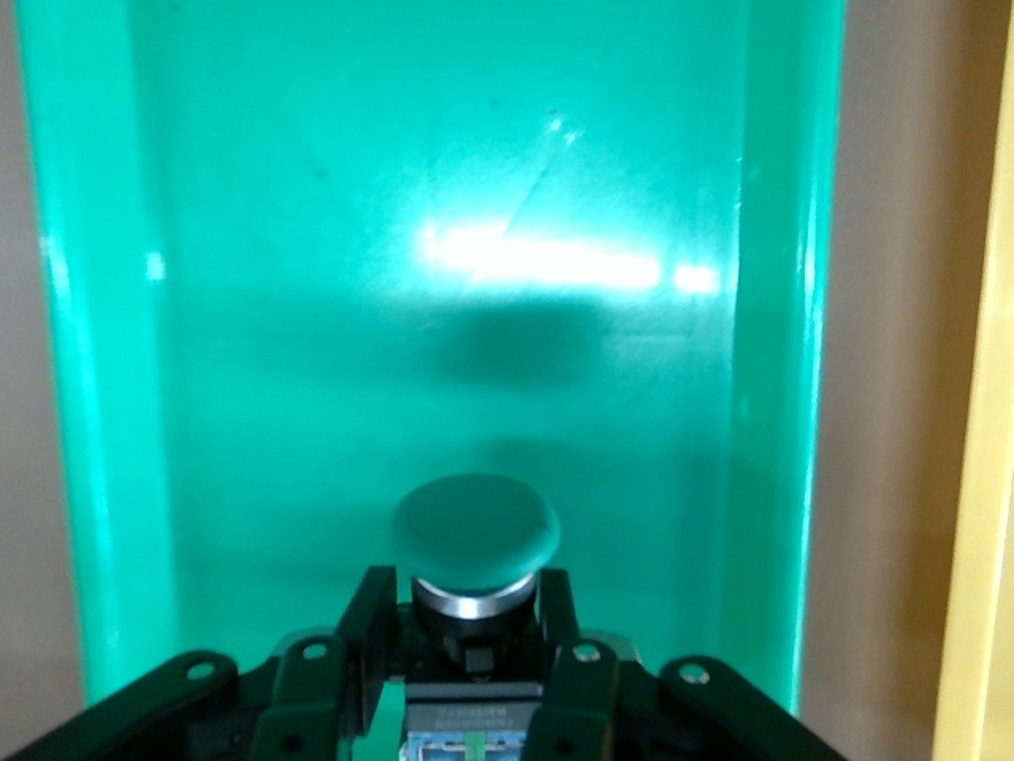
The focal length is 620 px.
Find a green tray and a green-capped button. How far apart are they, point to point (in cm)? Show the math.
Green tray: at (371, 249), depth ≈ 21.6 cm
Green-capped button: at (472, 531), depth ≈ 14.0 cm
Offset in the image plane ≈ 9.1 cm
Depth offset = 21.6 - 14.0 = 7.6 cm
Distance = √(offset in the image plane² + depth offset²) = √(9.1² + 7.6²) = 11.9 cm
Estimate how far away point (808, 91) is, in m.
0.18
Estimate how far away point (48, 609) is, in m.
0.24
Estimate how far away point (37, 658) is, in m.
0.25
